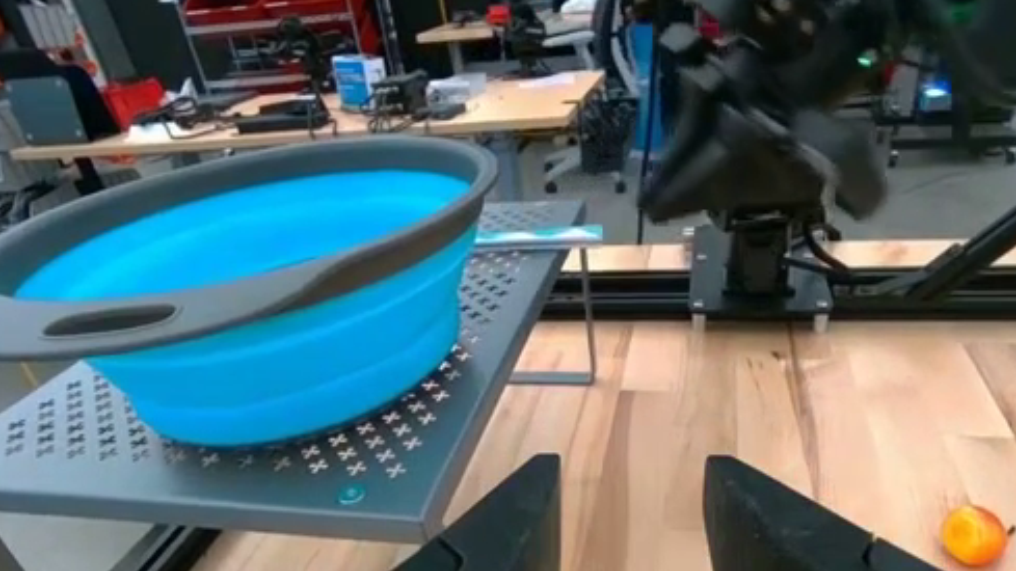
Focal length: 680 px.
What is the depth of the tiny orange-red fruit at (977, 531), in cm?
36.3
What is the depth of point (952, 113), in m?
3.529
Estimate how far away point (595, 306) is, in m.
0.652
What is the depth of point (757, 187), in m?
0.380
